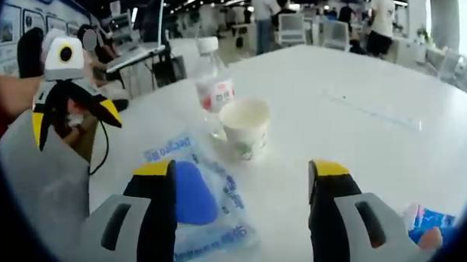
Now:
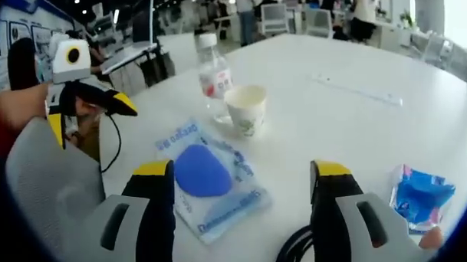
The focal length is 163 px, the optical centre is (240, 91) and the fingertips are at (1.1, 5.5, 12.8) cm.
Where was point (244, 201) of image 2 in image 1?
[226, 237]
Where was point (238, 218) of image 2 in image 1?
[216, 255]
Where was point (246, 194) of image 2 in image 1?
[230, 229]
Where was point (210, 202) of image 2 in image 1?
[187, 231]
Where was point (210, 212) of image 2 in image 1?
[185, 242]
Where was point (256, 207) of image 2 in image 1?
[239, 246]
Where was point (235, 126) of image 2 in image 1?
[231, 147]
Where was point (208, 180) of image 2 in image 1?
[192, 204]
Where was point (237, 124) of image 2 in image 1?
[232, 146]
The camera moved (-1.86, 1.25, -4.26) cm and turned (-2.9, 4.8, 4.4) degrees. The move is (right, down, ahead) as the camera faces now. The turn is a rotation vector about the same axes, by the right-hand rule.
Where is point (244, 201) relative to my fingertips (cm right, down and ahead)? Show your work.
Same point in image 1: (226, 237)
Lens distortion: too large to triangulate
Estimated depth ≈ 16.8 cm
Right of the camera ≈ 0.5 cm
Down from the camera ≈ 13.6 cm
Offset = (right, down, depth) − fingertips = (0.5, 13.6, 16.8) − (1.1, 5.5, 12.8) = (-0.6, 8.1, 4.0) cm
Is that point where the fingertips would close? no
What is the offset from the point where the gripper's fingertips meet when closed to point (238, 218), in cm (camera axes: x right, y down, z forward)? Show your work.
Same point in image 1: (216, 255)
Lens distortion: too large to triangulate
Estimated depth ≈ 14.5 cm
Right of the camera ≈ -0.2 cm
Down from the camera ≈ 14.5 cm
Offset = (right, down, depth) − fingertips = (-0.2, 14.5, 14.5) − (1.1, 5.5, 12.8) = (-1.3, 9.0, 1.7) cm
Is that point where the fingertips would close? no
